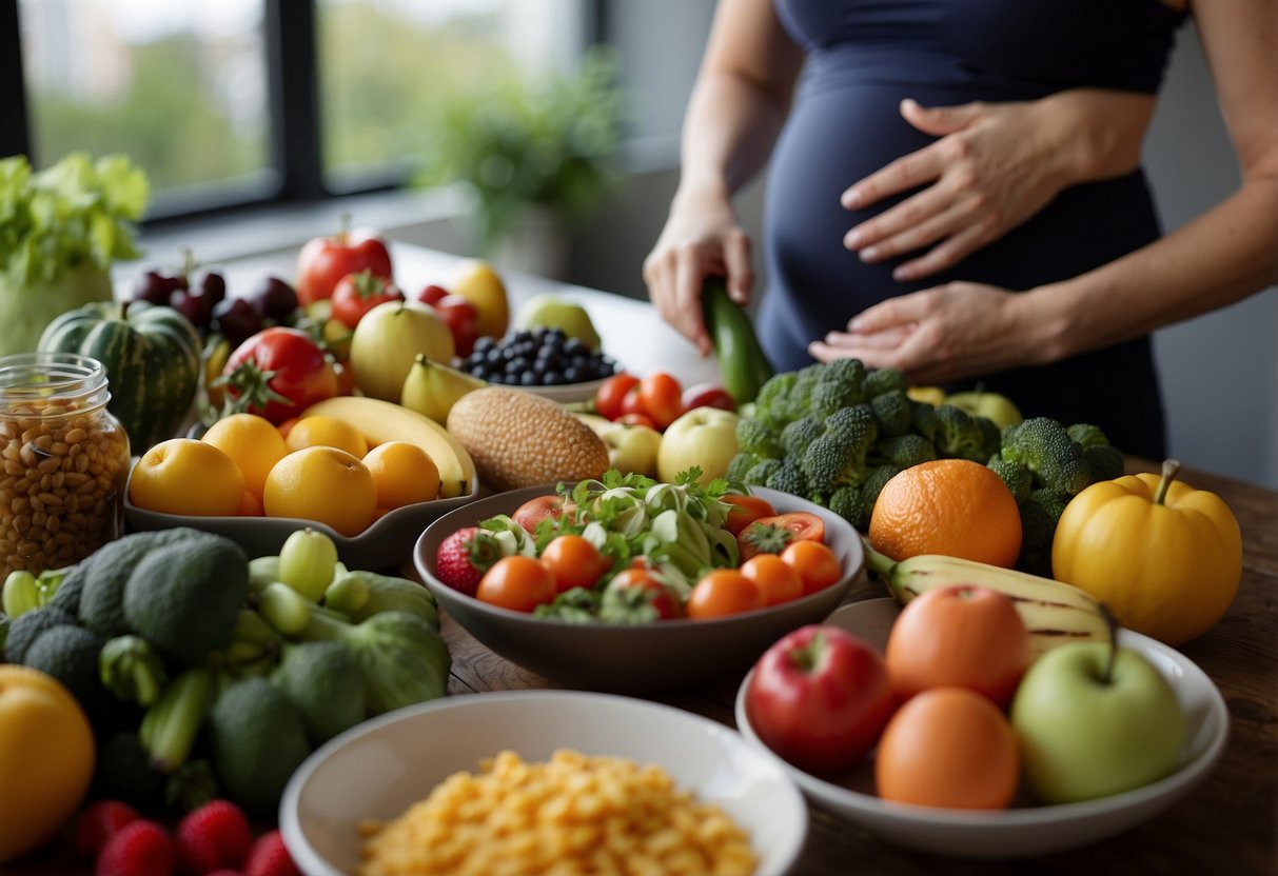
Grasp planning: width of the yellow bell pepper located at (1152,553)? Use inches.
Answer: 4.2
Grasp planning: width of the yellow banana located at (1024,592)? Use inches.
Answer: 1.9
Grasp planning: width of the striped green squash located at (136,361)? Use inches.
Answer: 4.1
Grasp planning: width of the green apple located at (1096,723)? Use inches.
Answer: 3.1
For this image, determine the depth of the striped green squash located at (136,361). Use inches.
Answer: 51.7
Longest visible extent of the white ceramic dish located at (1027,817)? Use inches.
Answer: 8.4
